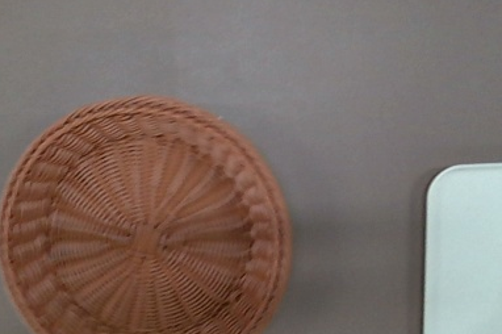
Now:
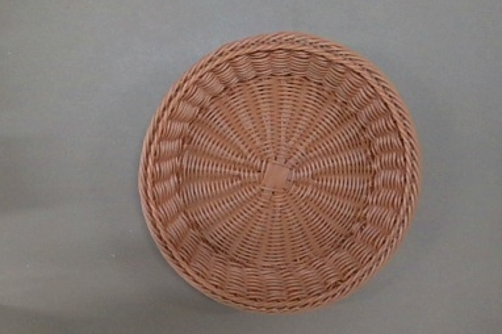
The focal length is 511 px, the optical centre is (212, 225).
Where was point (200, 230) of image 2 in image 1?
[69, 293]
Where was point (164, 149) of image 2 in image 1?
[26, 210]
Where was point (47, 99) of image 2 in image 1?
out of view
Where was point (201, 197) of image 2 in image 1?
[70, 259]
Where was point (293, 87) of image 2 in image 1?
[165, 149]
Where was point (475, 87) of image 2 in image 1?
[362, 154]
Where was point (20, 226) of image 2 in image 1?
out of view
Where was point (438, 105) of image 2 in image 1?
[323, 172]
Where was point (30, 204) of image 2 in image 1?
out of view
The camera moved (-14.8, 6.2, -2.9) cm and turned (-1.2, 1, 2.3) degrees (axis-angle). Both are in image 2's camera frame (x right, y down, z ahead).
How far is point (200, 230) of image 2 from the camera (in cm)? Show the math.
Same point in image 1: (69, 293)
Lens distortion: small
With the camera's turn undone = (69, 293) rotated by (1.2, -1, -2.3) degrees = (62, 288)
Parallax in x = 62 - 200 = -138 px
Pixels from centre = 62 - 212 = -150 px
Depth = (focal length * move right - pixels from centre * move ahead) / parallax = (511 * (-14.8) - (-150) * (-2.9)) / (-138) = (-7562.8 - 435) / (-138) = -7997.8 / (-138) = 58.0 cm
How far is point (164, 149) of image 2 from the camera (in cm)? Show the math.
Same point in image 1: (26, 210)
Lens distortion: small
With the camera's turn undone = (26, 210) rotated by (1.2, -1, -2.3) degrees = (15, 207)
Parallax in x = 15 - 164 = -149 px
Pixels from centre = 15 - 212 = -197 px
Depth = (focal length * move right - pixels from centre * move ahead) / parallax = (511 * (-14.8) - (-197) * (-2.9)) / (-149) = (-7562.8 - 571.3) / (-149) = -8134.1 / (-149) = 54.6 cm
